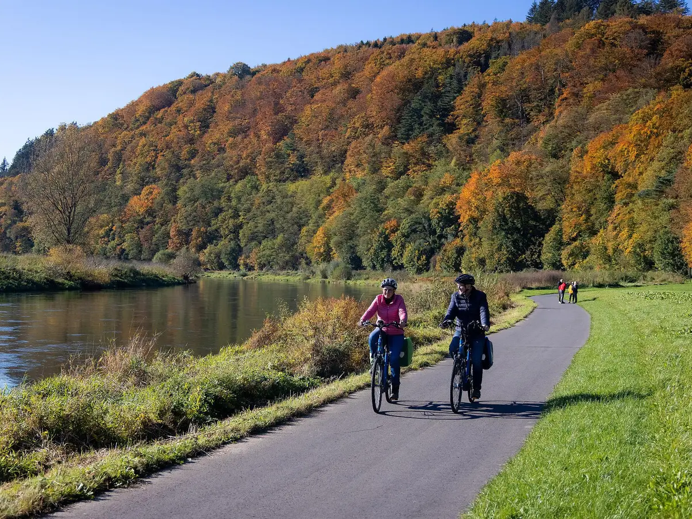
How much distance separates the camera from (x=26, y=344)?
20138 mm

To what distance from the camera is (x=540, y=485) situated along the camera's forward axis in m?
6.10

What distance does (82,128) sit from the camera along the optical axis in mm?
61768

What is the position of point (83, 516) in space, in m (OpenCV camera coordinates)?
(-2.18, 2.14, 5.38)

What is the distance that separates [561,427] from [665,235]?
53227 mm

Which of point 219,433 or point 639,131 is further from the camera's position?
point 639,131

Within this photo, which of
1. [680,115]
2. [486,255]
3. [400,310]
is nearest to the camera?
[400,310]

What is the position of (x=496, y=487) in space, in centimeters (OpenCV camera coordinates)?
(137, 209, 615)

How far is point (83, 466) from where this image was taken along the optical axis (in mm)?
6547

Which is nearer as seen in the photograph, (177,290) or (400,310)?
(400,310)

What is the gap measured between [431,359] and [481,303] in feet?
18.6

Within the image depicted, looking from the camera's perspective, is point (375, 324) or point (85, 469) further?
point (375, 324)

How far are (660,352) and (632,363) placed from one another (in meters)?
1.06

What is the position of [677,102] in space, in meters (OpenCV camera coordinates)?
(33.49, -15.87, 69.21)

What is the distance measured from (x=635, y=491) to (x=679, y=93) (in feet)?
249

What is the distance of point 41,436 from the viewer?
7674mm

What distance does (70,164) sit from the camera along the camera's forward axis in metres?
57.6

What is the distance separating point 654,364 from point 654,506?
8005 millimetres

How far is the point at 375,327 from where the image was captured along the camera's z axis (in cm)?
1096

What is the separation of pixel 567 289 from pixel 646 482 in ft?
152

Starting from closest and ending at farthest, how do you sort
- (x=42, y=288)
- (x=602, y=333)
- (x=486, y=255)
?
(x=602, y=333), (x=42, y=288), (x=486, y=255)

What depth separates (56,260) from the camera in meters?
48.5

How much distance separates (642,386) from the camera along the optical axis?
35.1ft
